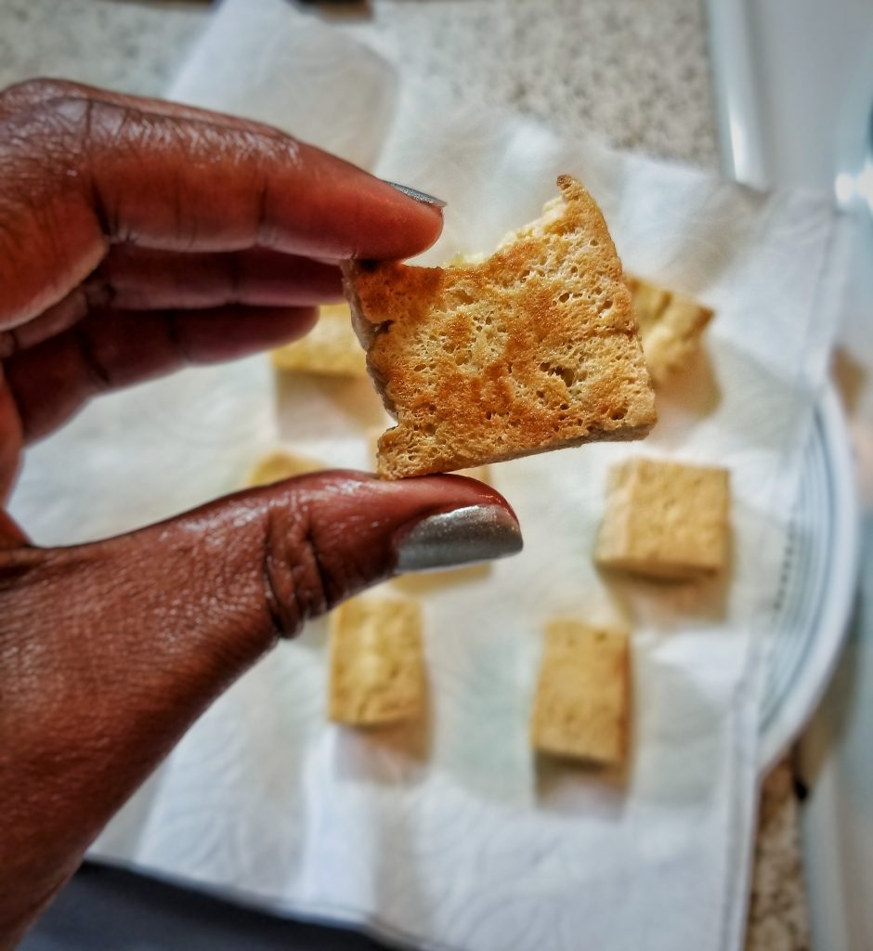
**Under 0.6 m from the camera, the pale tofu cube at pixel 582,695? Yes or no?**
Yes.

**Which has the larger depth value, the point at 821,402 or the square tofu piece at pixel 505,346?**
point at 821,402

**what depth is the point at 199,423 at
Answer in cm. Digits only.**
24.9

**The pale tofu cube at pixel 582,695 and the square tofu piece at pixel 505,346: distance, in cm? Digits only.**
8.9

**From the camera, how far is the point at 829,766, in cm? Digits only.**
23.3

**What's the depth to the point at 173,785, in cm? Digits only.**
22.8

